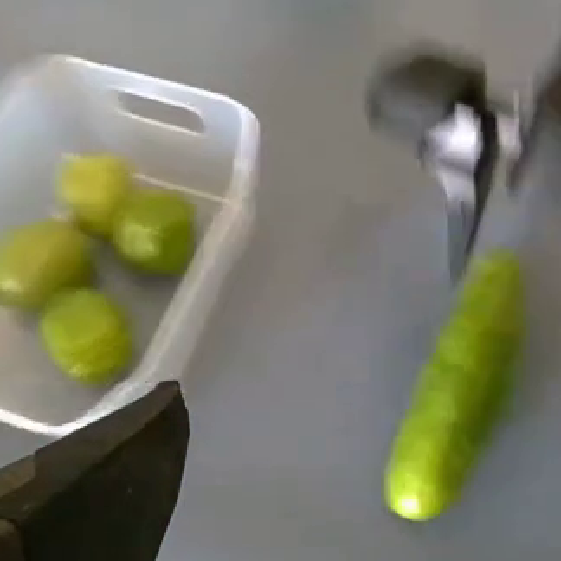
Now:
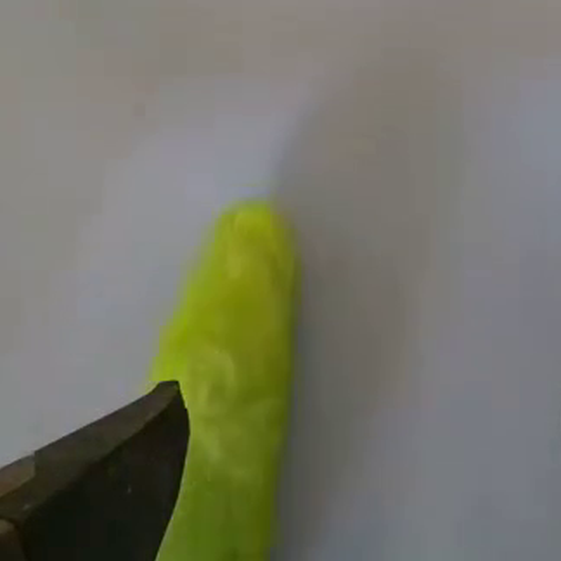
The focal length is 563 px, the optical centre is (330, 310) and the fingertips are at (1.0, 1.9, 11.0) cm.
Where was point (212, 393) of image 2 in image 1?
[445, 368]
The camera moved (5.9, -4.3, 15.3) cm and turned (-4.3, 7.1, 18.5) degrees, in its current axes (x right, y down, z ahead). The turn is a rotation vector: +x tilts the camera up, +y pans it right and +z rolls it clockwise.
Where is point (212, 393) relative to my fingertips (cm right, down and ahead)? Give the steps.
Same point in image 1: (445, 368)
Lens distortion: small
With the camera's turn undone = (445, 368) rotated by (4.3, -7.1, -18.5) degrees = (380, 298)
Parallax in x = 380 - 212 = 168 px
Pixels from centre = 380 - 330 = 50 px
Depth = (focal length * move right - pixels from centre * move ahead) / parallax = (563 * 5.9 - 50 * 15.3) / 168 = (3321.7 - 765) / 168 = 2556.7 / 168 = 15.2 cm
Right of the camera = (x - centre x) * depth / focal length = (212 - 330) * 15.2 / 563 = -3.2 cm
Down from the camera = (y - centre y) * depth / focal length = (393 - 310) * 15.2 / 563 = 2.2 cm
Offset = (right, down, depth) - fingertips = (-3.2, 2.2, 15.2) - (1.0, 1.9, 11.0) = (-4.2, 0.3, 4.2) cm
If I closed now, would that point be between the fingertips? no
